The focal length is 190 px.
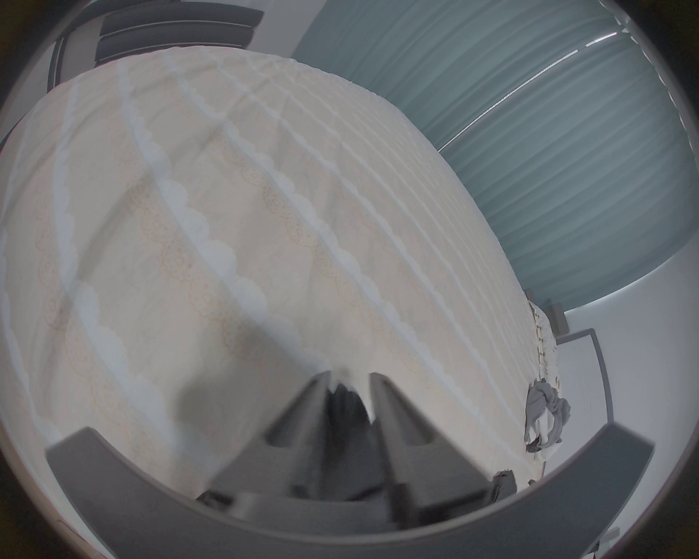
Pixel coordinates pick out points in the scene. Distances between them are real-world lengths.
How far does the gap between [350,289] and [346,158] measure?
0.180m

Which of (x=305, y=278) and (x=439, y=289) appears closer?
(x=305, y=278)

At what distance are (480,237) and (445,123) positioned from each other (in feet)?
3.238

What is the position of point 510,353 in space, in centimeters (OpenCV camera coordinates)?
(40.3, 18.4, 36.1)

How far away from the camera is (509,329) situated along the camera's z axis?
41.6cm

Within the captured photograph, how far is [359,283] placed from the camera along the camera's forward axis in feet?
0.504

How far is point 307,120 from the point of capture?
0.693 feet

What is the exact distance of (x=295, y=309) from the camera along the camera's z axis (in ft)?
0.377

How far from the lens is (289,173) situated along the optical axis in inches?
5.99

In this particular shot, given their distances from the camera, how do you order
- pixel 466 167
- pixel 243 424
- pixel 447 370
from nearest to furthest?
pixel 243 424 → pixel 447 370 → pixel 466 167

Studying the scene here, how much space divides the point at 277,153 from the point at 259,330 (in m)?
0.161

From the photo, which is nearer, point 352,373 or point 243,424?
point 243,424

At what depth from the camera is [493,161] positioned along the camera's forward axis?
0.896 m

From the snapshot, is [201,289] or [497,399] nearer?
[201,289]

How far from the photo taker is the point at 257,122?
0.155 metres

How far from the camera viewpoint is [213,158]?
11.2 cm

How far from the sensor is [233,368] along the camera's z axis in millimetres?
83

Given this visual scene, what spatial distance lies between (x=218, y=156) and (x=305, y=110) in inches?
7.61

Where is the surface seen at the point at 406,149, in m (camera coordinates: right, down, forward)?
(0.151, -0.346, 0.425)

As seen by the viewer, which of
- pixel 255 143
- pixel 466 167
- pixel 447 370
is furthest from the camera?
pixel 466 167

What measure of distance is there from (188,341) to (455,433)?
0.260 m

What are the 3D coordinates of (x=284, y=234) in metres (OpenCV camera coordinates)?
(-0.046, -0.032, 0.129)

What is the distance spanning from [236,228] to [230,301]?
48mm
